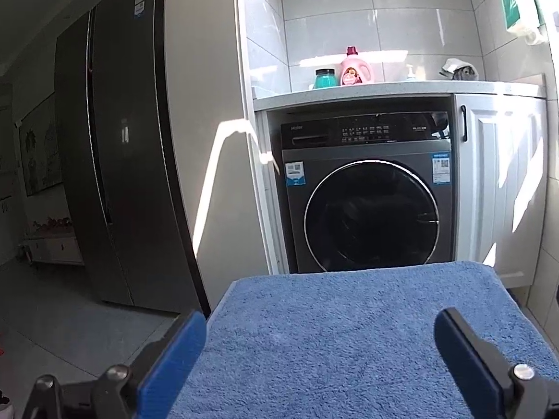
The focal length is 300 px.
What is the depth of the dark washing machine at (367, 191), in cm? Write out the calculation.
Physical span ≈ 59.5 cm
Edge pixels: (288, 199), (454, 184)
Span in pixels = √((454 - 288)² + (199 - 184)²) = 167 px
Depth = focal length × physical span / span in pixels = 300 × 59.5 / 167 = 106.9 cm
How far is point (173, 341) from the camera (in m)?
0.09
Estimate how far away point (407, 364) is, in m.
0.38
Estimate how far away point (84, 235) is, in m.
1.31
